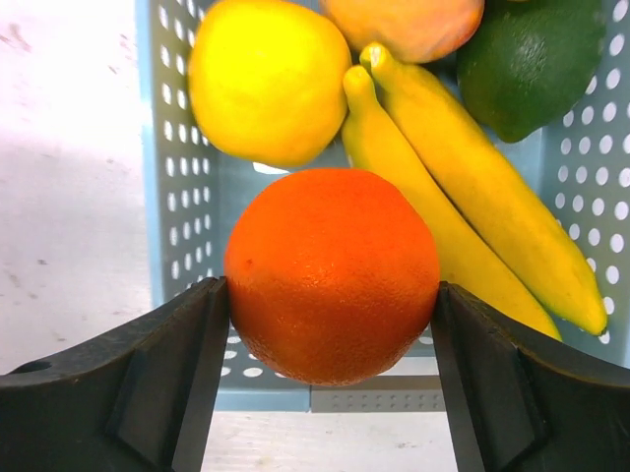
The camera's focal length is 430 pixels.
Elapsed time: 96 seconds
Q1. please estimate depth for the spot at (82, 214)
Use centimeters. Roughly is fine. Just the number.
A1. 26

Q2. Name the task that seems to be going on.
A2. Moving fruit into or out of a basket

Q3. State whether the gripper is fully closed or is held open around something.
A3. The gripper is held partly open, with its fingers around a round orange fruit.

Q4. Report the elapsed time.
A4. The elapsed time is 96 seconds.

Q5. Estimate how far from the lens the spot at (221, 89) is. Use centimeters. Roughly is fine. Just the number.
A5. 18

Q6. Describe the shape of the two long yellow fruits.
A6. They are long and slightly curved, narrowing toward their ends.

